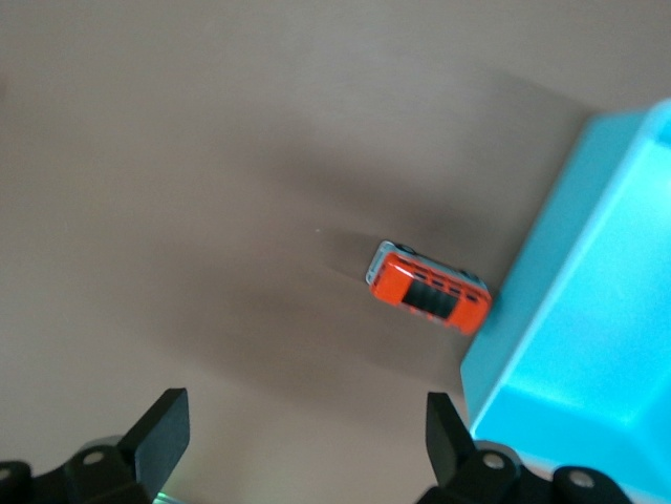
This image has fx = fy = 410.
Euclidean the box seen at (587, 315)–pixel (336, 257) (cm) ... 27.6
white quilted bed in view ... 0
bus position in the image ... (430, 296)
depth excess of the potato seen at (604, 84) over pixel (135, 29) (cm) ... Not visible
